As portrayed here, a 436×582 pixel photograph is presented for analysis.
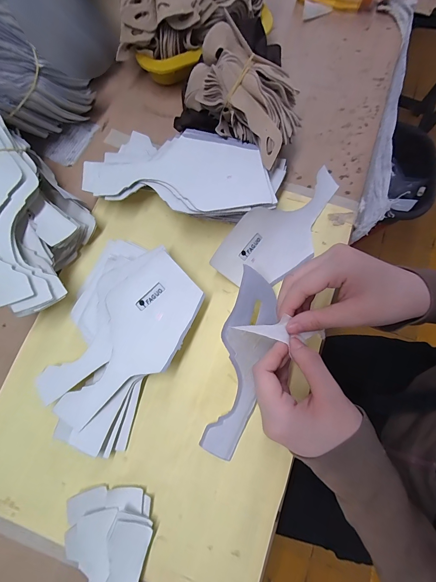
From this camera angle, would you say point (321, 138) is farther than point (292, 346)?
Yes

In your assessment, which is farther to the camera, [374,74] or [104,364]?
[374,74]

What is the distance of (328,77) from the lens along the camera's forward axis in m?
0.40

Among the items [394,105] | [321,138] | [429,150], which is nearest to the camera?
[321,138]

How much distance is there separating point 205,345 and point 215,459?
0.379ft

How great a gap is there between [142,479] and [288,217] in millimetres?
324

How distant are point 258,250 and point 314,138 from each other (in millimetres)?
187

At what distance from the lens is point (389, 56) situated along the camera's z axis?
412mm

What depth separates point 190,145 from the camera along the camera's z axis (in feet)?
1.05

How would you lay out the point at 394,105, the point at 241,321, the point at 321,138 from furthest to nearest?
the point at 394,105
the point at 321,138
the point at 241,321

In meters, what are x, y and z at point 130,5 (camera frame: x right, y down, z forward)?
(-0.100, -0.329, 0.321)

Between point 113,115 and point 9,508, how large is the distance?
0.47 m

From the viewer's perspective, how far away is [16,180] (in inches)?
11.19

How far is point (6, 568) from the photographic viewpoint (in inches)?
10.39

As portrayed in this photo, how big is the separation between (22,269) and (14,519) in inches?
9.75

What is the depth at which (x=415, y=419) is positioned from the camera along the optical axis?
1.121 feet

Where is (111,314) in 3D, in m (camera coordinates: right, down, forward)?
(-0.112, 0.024, 0.293)

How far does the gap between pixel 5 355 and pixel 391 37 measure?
0.68 metres

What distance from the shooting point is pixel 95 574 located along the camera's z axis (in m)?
0.26

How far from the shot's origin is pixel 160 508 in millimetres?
278

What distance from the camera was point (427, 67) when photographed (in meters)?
1.17

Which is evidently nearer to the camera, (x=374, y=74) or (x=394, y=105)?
(x=374, y=74)

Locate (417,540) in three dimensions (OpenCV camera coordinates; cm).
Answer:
(14.3, 17.9, 20.0)
